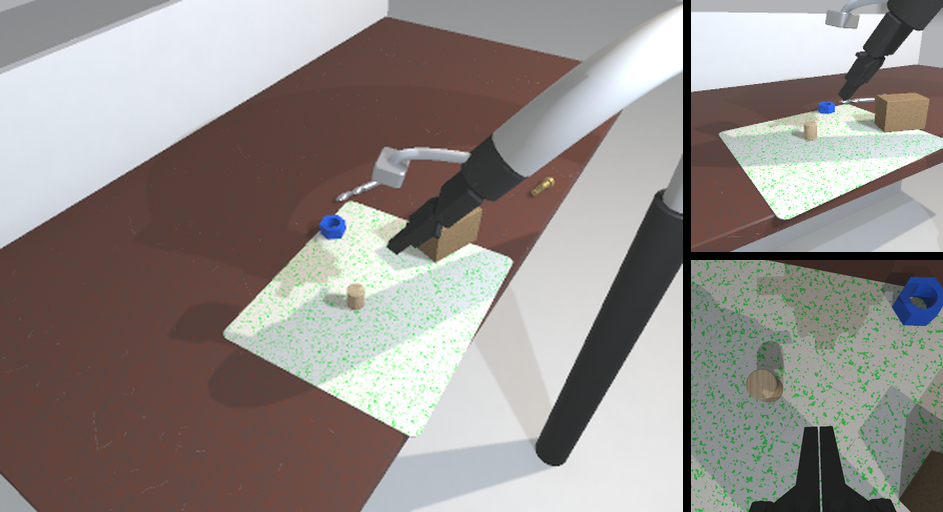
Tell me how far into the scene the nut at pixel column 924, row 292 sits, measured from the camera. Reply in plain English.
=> The nut at pixel column 924, row 292 is at a depth of 206 mm.
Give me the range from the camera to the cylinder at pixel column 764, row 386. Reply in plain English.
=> The picture puts the cylinder at pixel column 764, row 386 at a depth of 173 mm.
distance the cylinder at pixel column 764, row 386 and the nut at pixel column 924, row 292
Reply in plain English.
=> Measured point to point, the cylinder at pixel column 764, row 386 and the nut at pixel column 924, row 292 are 177 mm apart.
